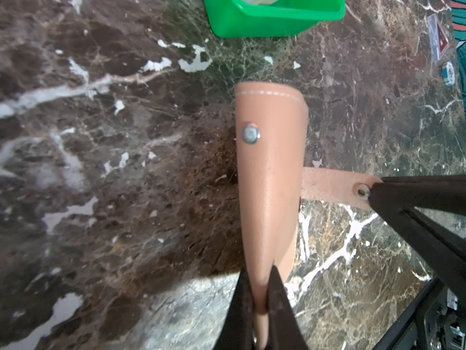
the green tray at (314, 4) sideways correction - 2 inches right
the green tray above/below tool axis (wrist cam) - 4 inches up
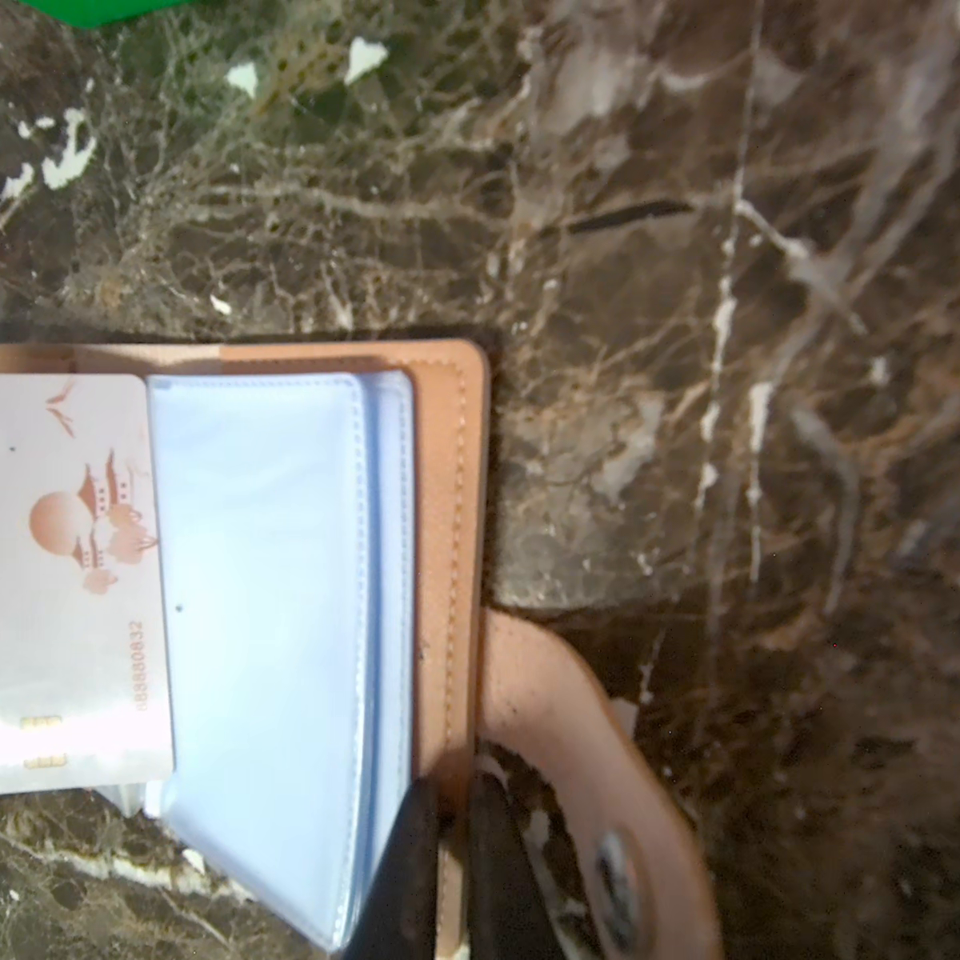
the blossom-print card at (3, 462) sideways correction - 3 inches left
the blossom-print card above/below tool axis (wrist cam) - 2 inches up
